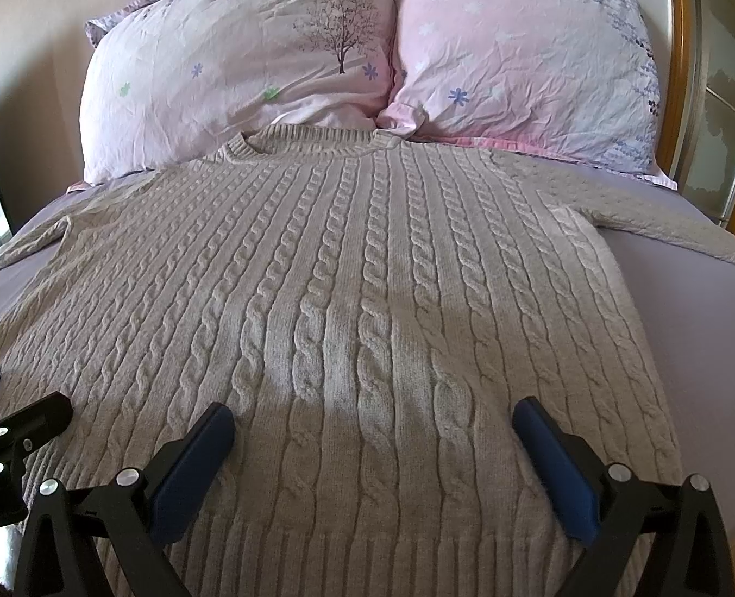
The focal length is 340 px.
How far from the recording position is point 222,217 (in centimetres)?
24.8

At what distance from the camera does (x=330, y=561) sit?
7.7 centimetres

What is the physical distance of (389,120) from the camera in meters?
0.411

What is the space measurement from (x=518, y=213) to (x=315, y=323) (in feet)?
0.608

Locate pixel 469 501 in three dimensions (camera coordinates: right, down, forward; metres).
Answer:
(0.031, 0.062, 0.087)

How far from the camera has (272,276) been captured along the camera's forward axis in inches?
7.13

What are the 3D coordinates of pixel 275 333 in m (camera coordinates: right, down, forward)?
(-0.041, 0.015, 0.145)

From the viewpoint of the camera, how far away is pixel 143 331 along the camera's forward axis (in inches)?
5.95

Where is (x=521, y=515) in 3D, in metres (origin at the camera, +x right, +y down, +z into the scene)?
(0.047, 0.066, 0.080)

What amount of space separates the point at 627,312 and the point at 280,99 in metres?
0.432

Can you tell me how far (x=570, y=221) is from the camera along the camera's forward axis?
21.3cm

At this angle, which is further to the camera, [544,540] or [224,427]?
[224,427]

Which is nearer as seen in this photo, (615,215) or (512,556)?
(512,556)

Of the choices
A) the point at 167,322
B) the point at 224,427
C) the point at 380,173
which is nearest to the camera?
the point at 224,427

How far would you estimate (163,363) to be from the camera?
135 mm

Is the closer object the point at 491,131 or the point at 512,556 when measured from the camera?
the point at 512,556

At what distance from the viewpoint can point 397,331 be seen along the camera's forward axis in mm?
135

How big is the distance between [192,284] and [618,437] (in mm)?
227

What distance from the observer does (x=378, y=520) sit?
0.086 meters

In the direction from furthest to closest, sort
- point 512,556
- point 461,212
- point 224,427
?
point 461,212
point 224,427
point 512,556

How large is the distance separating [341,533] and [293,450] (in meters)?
0.034

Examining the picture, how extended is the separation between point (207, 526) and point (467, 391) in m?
0.103

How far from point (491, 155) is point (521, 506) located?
352mm
